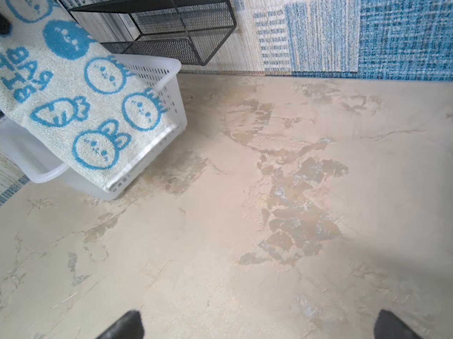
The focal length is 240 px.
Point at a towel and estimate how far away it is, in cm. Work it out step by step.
Location: (51, 77)
Endpoints: (14, 120), (90, 36)
Size in the image = sqrt((90 - 14)^2 + (120 - 36)^2) = 113 px
Actual size: about 13.6 cm
Distance from the camera = focal length * actual size / size in the image = 240 * 13.6 / 113 = 28.9 cm
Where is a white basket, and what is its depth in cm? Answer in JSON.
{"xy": [34, 167], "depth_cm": 33.2}
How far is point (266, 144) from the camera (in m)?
0.374
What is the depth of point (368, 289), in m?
0.221
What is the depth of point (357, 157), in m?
0.310
